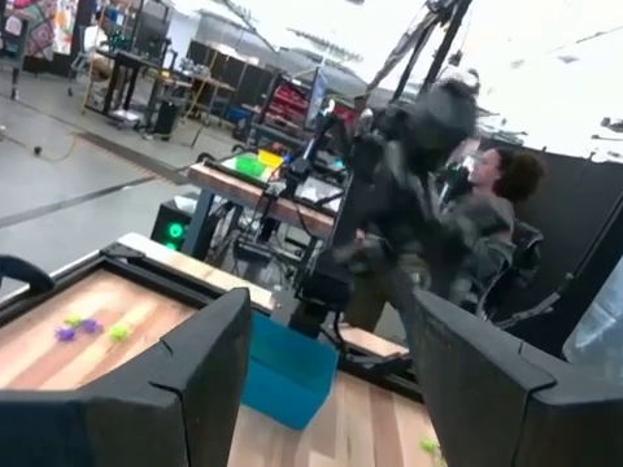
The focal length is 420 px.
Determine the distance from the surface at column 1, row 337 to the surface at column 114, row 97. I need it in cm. 577.5 cm
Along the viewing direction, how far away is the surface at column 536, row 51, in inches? 169.9 in
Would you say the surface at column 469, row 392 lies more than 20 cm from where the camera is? no
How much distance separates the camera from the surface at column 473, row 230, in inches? 16.1 in
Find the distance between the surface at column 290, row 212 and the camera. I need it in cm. 170.9 cm
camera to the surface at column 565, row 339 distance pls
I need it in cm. 66.3 cm
